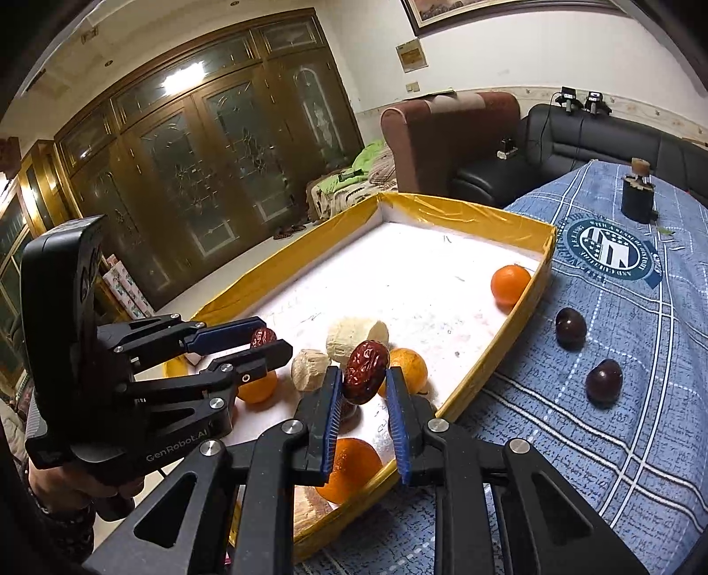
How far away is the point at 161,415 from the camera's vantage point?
0.09m

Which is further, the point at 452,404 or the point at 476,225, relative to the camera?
the point at 476,225

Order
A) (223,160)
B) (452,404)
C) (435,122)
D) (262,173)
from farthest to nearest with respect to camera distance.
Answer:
(262,173), (223,160), (435,122), (452,404)

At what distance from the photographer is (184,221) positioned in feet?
7.62

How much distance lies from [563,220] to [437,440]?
340 mm

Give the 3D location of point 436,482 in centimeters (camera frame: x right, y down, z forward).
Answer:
(2.2, 5.2, 6.5)

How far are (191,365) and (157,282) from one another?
118.46 inches

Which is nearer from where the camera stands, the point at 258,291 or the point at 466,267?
the point at 466,267

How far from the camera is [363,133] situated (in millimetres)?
2813

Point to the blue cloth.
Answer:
(620, 420)

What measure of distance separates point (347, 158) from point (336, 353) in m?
3.27

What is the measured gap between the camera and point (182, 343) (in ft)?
0.50

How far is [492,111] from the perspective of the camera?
111.6 cm

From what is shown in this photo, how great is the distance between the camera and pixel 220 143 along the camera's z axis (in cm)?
215.3

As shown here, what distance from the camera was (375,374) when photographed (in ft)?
0.39

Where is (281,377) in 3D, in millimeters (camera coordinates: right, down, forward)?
(-63, 58, 204)

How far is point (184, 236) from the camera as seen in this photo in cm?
238.5

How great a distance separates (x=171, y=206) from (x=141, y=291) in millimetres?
1006
